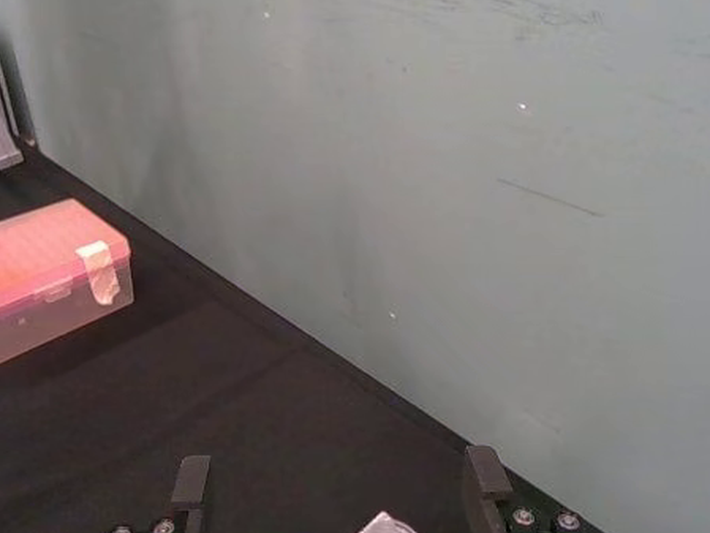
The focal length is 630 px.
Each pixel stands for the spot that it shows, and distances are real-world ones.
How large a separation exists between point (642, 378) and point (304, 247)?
19.75 inches

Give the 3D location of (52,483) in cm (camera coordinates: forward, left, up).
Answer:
(32.6, 16.3, -11.7)

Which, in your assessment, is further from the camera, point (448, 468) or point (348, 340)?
point (348, 340)

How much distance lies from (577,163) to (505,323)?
224 mm

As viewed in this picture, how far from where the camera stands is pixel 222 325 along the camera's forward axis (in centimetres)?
43.5

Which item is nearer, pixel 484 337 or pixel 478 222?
pixel 478 222

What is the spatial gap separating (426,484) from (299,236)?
655 mm

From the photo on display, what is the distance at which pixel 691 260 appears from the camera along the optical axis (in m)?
0.588

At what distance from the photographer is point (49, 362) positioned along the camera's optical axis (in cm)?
39.0

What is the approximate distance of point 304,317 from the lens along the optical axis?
3.417 ft

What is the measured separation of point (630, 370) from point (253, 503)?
1.609ft

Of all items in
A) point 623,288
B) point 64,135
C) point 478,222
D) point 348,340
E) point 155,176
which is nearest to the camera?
point 623,288

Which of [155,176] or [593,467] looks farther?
[155,176]

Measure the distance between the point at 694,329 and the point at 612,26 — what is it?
0.962ft

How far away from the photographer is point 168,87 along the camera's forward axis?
3.397ft

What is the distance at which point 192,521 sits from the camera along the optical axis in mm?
139

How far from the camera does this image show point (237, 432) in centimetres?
36.1

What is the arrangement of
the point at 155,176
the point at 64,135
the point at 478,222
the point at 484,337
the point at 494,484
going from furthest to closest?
1. the point at 64,135
2. the point at 155,176
3. the point at 484,337
4. the point at 478,222
5. the point at 494,484

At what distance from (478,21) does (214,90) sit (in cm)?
47.4

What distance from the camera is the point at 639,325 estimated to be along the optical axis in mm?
649

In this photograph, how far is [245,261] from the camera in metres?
1.095

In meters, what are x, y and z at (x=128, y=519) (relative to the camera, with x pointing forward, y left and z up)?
(0.314, 0.116, -0.130)

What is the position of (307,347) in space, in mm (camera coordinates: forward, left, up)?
(423, 33, -55)
